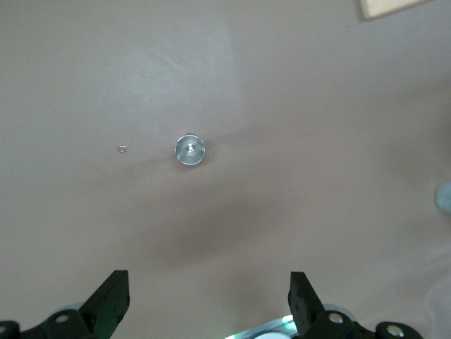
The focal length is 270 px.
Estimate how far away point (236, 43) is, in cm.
52.6
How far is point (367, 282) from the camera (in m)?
0.671
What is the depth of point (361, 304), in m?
0.680
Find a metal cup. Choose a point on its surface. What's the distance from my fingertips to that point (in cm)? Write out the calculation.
Where the fingertips would meet: at (211, 275), depth: about 16.4 cm
Metal cup: at (189, 150), depth: about 44.1 cm
Forward = object depth - fingertip depth = 44.1 - 16.4 = 27.7 cm
Right of the fingertips: about -5.2 cm
Down from the fingertips: about -9.8 cm
Total distance = sqrt(forward^2 + right^2 + down^2) = sqrt(27.7^2 + (-5.2)^2 + (-9.8)^2) = 29.8 cm
